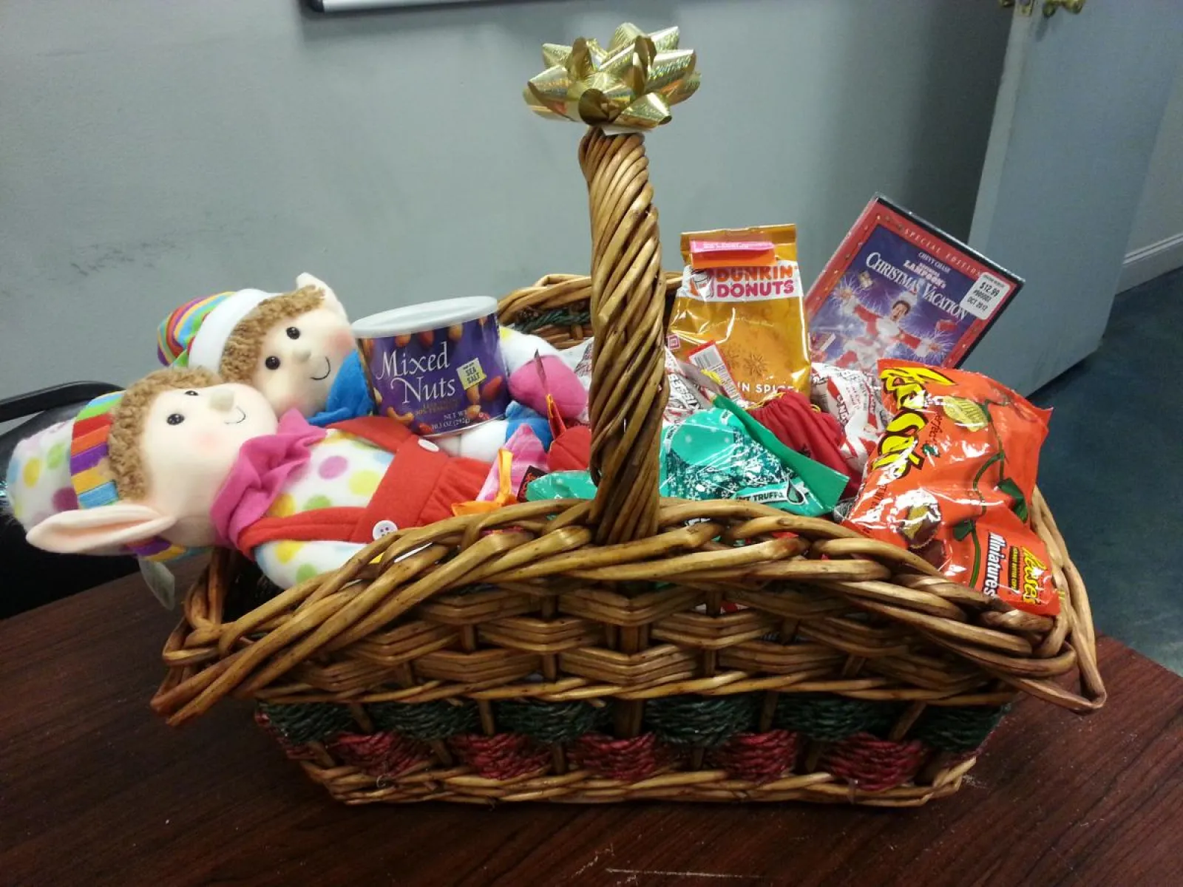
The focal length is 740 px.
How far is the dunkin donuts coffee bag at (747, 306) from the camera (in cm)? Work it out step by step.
Edges: (745, 227), (745, 407)
Real size ≈ 17.4 cm
Size in the image = 407 - 227 = 180 px
Distance = focal length · real size / size in the image = 740 · 17.4 / 180 = 71.5 cm
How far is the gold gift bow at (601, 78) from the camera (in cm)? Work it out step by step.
Edges: (525, 85), (700, 85)
Real size ≈ 8.9 cm
Size in the image = 700 - 525 = 175 px
Distance = focal length · real size / size in the image = 740 · 8.9 / 175 = 37.6 cm
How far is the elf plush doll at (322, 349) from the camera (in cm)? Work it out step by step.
Edges: (173, 311), (575, 419)
Real size ≈ 36.6 cm
Size in the image = √((575 - 173)² + (419 - 311)²) = 416 px
Distance = focal length · real size / size in the image = 740 · 36.6 / 416 = 65.1 cm
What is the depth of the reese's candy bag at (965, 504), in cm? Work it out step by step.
Edges: (881, 361), (1056, 613)
Real size ≈ 21.0 cm
Size in the image = √((1056 - 881)² + (613 - 361)²) = 307 px
Distance = focal length · real size / size in the image = 740 · 21.0 / 307 = 50.6 cm
